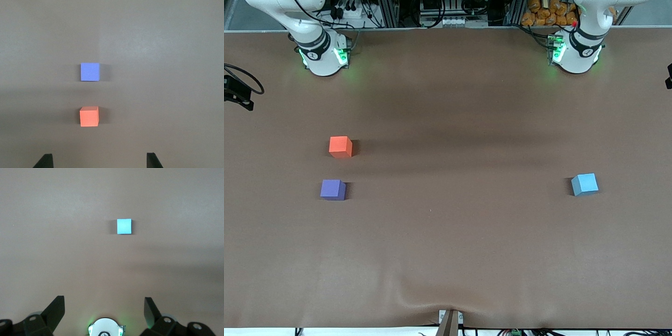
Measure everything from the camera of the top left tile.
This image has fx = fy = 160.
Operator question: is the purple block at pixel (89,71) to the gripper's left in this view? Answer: yes
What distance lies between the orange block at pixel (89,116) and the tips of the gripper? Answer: About 41.1 cm straight-line.
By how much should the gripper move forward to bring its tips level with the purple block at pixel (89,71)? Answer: Approximately 38.6 cm.
